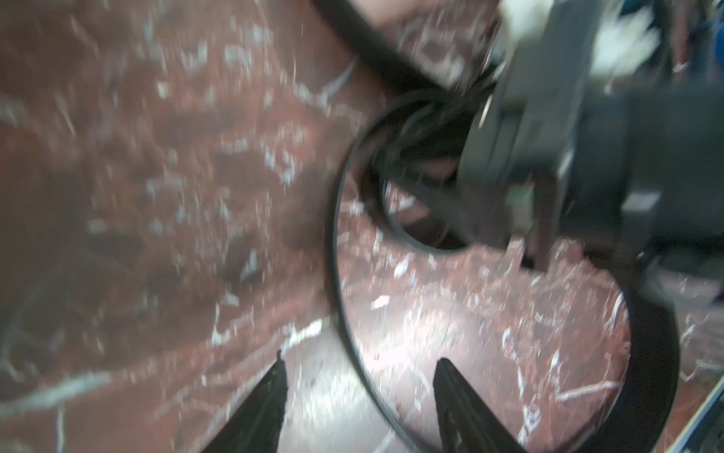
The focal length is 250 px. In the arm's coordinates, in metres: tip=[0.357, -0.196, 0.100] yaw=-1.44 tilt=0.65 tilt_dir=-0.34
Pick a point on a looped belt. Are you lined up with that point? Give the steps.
Looped belt: at (653, 372)
Where the gripper would land if it went straight down: (322, 316)
Gap right in the picture ≈ 0.334 m
Gap up in the picture ≈ -0.073 m
Picture right, in the arm's axes = (cos(yaw), sin(yaw)) = (cos(-1.44), sin(-1.44)) = (0.130, -0.991)
Picture up, in the arm's axes = (-sin(yaw), cos(yaw)) = (0.991, 0.130)
Move = gap right × picture right + gap up × picture up = 0.334 × (0.130, -0.991) + (-0.073) × (0.991, 0.130) = (-0.029, -0.340) m
Target = tip + move = (0.357, -0.196) + (-0.029, -0.340) = (0.328, -0.536) m
Length of the move = √((-0.029)² + (-0.340)²) = 0.341 m
Lined up (within 0.02 m)? 0.341 ≥ 0.02, so no
